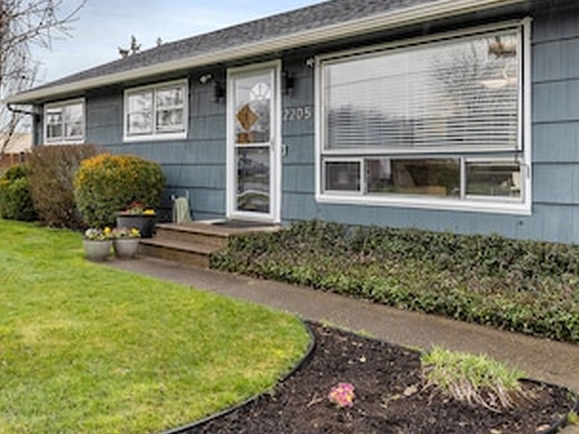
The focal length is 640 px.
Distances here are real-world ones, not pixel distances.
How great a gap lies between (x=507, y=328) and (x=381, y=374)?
1499 mm

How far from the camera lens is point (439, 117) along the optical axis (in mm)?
6674

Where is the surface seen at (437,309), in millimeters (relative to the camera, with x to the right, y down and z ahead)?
(1163, 729, 5483)

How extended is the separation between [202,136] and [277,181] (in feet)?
5.55

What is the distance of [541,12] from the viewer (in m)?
5.91

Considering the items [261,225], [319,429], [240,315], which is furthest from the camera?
[261,225]

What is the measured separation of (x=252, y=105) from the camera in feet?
28.4

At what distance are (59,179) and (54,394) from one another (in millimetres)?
7919

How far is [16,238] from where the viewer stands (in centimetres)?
949

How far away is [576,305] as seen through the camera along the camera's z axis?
4.96m

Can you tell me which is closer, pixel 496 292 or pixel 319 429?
pixel 319 429

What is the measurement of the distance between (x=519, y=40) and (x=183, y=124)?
525 cm

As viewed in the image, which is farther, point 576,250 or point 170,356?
point 576,250

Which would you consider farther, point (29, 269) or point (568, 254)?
point (29, 269)

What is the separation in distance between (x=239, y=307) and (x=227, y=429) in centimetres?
235

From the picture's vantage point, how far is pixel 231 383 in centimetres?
370

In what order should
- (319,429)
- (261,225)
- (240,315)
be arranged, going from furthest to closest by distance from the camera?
(261,225)
(240,315)
(319,429)

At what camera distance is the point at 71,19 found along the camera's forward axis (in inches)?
87.8

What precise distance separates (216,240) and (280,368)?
3972 millimetres

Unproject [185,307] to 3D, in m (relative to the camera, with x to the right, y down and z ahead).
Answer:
(-0.90, 0.76, 5.43)

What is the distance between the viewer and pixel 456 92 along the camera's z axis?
21.4 feet

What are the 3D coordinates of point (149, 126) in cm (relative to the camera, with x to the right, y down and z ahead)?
(-238, -153, 1048)

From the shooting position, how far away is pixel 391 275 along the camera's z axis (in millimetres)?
6100
